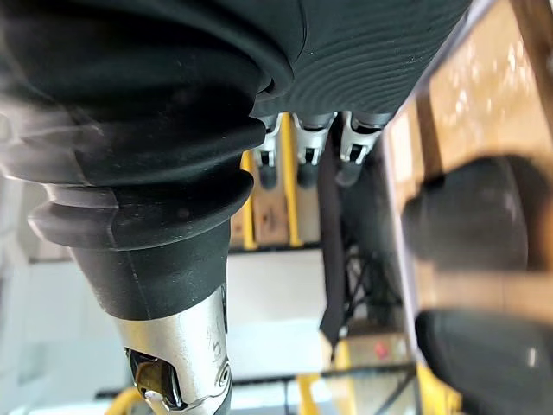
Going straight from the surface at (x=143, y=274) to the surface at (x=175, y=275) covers 0.3in.
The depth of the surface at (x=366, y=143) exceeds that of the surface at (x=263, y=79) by 3.0in.
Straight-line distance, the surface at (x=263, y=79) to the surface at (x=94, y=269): 2.4in.
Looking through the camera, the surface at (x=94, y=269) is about 2.6in away.
